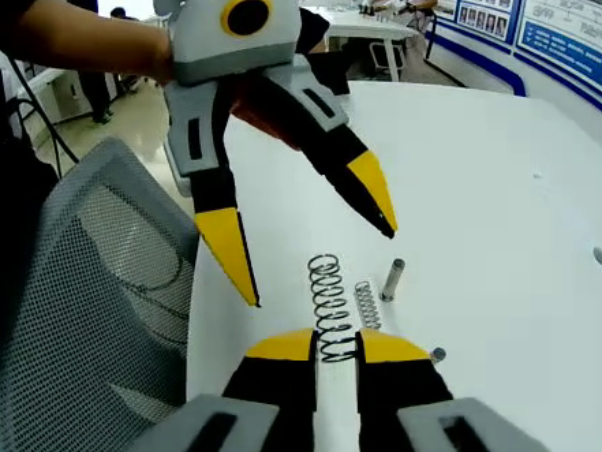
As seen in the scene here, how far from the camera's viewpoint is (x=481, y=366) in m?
0.219

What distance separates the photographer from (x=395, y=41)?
6.462 feet

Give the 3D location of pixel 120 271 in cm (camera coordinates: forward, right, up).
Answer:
(26.1, -19.2, -5.2)

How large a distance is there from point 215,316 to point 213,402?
23.2cm

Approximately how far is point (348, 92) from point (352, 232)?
0.472 m

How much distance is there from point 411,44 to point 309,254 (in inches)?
99.53

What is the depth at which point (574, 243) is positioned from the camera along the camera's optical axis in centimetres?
30.3

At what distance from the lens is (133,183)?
0.282 m

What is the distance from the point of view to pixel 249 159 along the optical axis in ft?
1.538

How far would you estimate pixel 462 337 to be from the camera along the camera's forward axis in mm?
244

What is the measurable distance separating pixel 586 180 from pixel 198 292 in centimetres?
78.8

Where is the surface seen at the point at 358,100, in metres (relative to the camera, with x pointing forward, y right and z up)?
(0.640, 0.135, 0.304)

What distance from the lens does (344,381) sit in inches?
9.02

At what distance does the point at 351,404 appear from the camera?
0.700 ft

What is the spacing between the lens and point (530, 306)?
0.252 meters

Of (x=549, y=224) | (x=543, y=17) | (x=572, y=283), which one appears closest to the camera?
(x=572, y=283)

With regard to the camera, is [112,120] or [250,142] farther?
[112,120]

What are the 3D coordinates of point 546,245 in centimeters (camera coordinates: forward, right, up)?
(30.9, 35.6, -4.0)

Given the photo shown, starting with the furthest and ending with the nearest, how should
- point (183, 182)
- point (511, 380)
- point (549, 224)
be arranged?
1. point (549, 224)
2. point (511, 380)
3. point (183, 182)

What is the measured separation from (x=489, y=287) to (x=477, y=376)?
0.113m

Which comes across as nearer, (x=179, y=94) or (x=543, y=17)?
(x=179, y=94)

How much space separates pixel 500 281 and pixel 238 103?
0.337 m
